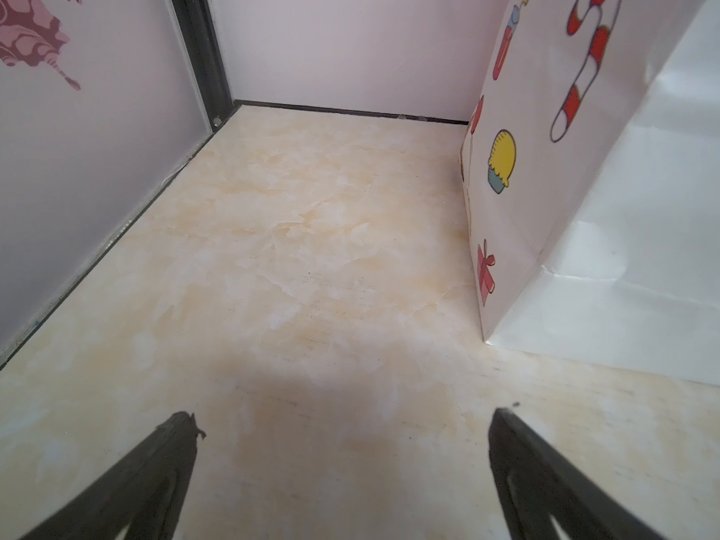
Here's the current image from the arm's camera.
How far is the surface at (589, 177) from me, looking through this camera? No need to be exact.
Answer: Estimated at 117 mm.
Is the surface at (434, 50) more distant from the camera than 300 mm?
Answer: Yes
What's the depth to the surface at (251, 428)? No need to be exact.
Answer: The camera is 159 mm from the surface at (251, 428).
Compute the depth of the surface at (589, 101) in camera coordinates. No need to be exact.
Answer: The depth is 117 mm.
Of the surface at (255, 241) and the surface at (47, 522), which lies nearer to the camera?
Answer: The surface at (47, 522) is closer.
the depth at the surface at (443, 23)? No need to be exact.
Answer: Approximately 342 mm.
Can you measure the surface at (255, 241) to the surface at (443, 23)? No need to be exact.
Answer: 318 mm
